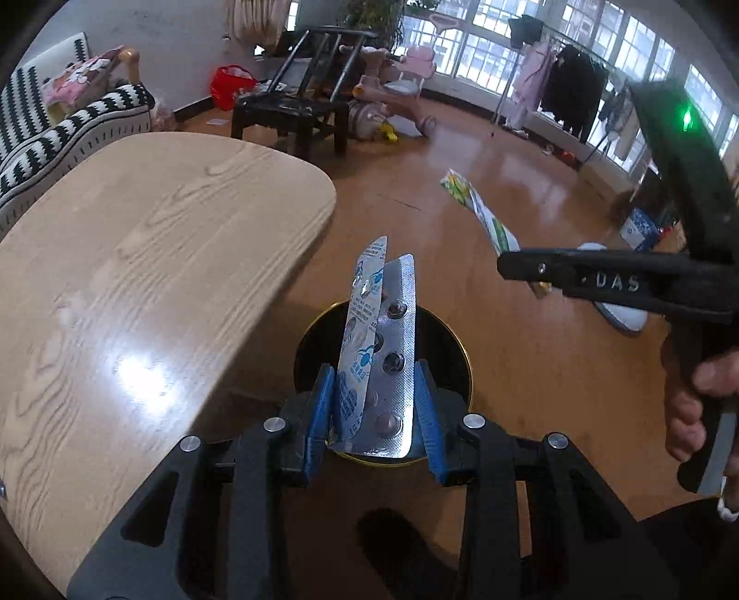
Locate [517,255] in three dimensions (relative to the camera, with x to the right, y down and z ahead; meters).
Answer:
(0.087, -0.026, 0.150)

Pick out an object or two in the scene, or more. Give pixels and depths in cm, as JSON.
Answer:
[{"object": "silver blister pack", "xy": [392, 369], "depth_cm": 11.7}]

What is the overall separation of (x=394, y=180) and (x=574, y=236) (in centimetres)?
99.7

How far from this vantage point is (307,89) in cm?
100.1

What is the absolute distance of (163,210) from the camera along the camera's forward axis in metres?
0.199

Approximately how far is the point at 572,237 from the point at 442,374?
129.5 cm

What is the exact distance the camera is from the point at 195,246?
0.594ft

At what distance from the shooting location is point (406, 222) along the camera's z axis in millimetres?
952

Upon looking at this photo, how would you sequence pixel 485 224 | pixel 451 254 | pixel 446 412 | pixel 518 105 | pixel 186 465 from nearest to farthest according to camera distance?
pixel 186 465, pixel 446 412, pixel 485 224, pixel 451 254, pixel 518 105

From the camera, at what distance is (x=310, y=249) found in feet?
0.673

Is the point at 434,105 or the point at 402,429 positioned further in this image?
the point at 434,105

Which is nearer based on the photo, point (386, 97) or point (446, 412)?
point (446, 412)

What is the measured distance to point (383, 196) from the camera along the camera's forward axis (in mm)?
1028

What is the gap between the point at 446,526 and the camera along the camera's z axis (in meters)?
0.425

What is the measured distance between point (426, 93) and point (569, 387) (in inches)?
120.52

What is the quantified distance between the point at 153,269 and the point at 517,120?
272.7 cm

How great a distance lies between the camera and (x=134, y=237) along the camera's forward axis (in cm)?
17.6

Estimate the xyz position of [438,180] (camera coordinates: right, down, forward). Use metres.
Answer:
(0.312, -0.545, 1.197)
